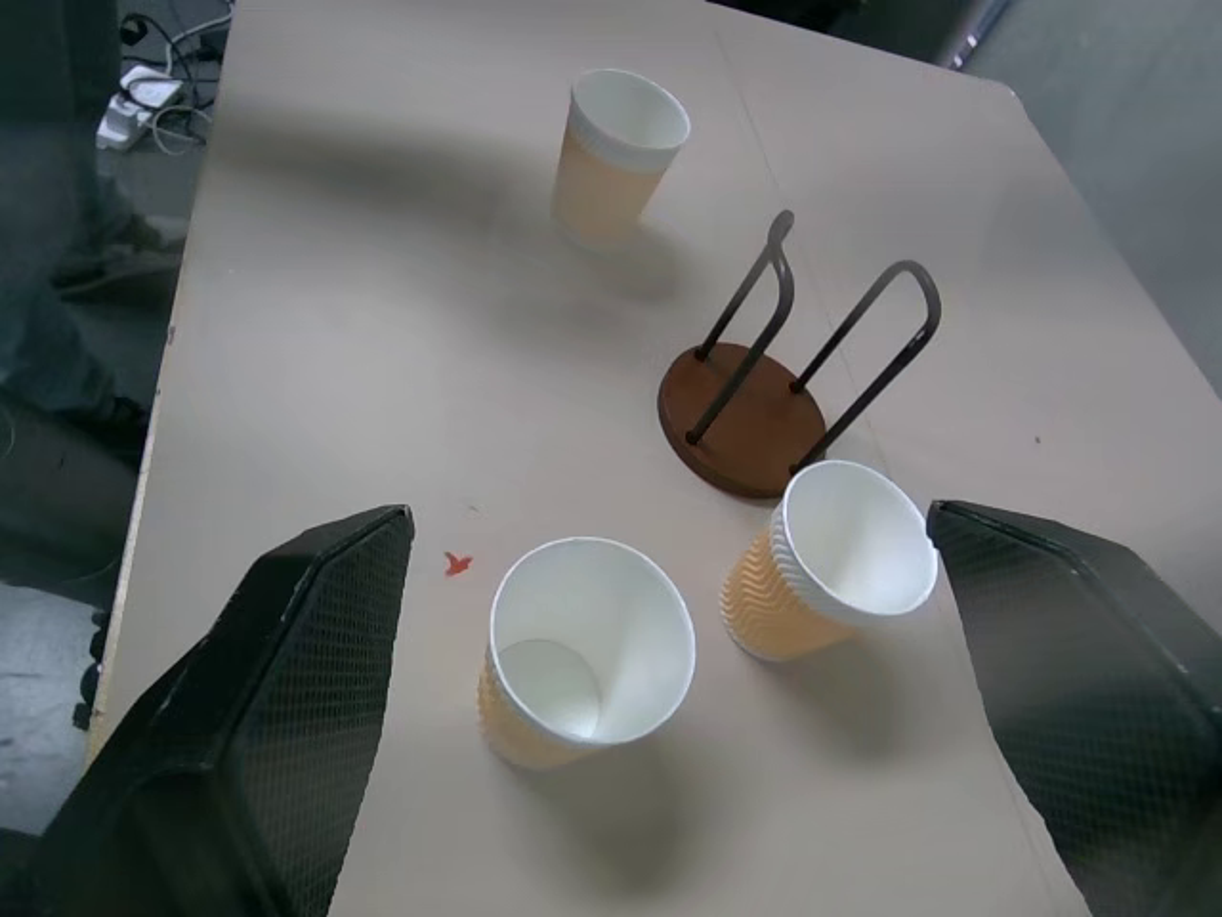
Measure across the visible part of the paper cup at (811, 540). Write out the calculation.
Actual size ~ 6.7 cm
Opposite edges: (789, 484), (850, 635)
Size in pixels = sqrt((850 - 789)**2 + (635 - 484)**2) = 163 px
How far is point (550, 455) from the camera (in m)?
0.39
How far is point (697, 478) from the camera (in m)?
0.42
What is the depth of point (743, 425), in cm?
43.5
